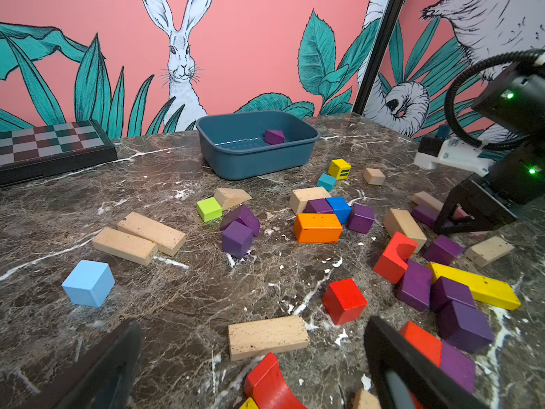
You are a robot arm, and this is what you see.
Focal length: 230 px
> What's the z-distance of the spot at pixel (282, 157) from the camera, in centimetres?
44.7 centimetres.
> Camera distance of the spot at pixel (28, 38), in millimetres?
357 millimetres.
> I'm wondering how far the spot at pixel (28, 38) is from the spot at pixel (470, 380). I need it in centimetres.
74.2 centimetres.
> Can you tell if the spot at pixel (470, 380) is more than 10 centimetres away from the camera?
Yep.
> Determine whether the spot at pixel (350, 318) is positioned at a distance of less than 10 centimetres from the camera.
Nope.
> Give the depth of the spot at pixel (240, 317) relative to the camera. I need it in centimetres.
23.8 centimetres.
